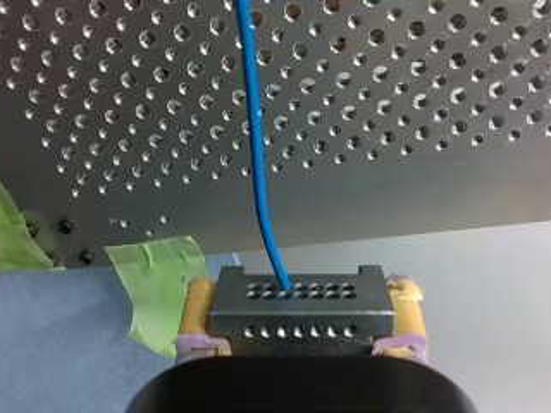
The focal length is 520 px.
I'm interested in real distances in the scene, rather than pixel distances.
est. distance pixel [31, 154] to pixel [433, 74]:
250 mm
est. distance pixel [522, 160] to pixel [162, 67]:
214 mm
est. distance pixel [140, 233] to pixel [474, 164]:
228 mm
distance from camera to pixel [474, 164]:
307 mm
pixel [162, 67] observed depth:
294 mm
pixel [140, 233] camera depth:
372 mm
